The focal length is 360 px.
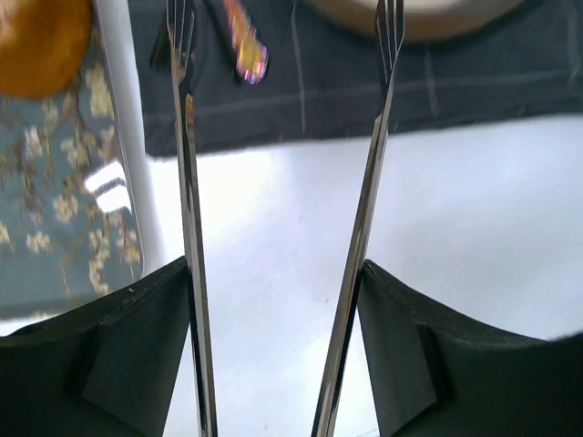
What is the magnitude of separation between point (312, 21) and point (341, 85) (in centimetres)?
5.3

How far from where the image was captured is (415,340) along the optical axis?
0.257 feet

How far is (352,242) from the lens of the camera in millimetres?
291

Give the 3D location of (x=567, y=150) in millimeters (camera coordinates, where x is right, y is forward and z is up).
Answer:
(209, 263, 55)

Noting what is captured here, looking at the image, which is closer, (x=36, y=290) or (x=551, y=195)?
(x=551, y=195)

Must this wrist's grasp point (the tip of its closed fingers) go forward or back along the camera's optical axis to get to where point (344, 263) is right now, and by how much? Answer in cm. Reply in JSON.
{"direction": "forward", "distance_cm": 14.6}

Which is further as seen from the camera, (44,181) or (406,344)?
(44,181)

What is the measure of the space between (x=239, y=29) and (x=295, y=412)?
1.074ft

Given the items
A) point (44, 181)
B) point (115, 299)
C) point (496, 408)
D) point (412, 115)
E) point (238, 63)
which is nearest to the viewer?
point (496, 408)

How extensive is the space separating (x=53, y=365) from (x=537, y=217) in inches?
12.41

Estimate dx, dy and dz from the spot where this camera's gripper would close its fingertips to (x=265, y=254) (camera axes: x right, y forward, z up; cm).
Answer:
(-1.4, 15.3, -0.9)

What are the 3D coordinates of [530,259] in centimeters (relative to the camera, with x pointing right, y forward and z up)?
(19.0, 27.5, -2.8)

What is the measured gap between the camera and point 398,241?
28.7cm

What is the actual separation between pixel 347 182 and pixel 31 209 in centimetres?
28.5

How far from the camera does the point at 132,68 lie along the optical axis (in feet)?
0.972

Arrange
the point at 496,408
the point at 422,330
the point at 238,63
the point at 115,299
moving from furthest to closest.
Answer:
1. the point at 238,63
2. the point at 115,299
3. the point at 422,330
4. the point at 496,408

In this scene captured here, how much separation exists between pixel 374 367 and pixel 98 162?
29.0cm

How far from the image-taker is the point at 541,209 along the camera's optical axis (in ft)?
0.885

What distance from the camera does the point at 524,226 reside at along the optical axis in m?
0.273

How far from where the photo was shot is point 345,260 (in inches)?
11.60

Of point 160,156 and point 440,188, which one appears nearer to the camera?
point 440,188

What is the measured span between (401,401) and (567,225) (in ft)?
0.861

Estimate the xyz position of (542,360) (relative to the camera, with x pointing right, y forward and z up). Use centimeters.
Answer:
(3.1, 4.3, -1.7)

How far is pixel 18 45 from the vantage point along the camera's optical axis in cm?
24.5

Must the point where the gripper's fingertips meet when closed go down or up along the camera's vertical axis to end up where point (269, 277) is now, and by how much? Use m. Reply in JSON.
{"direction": "down", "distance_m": 0.028}

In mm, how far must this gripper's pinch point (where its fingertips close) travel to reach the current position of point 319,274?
154

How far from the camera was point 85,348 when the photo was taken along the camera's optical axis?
69 millimetres
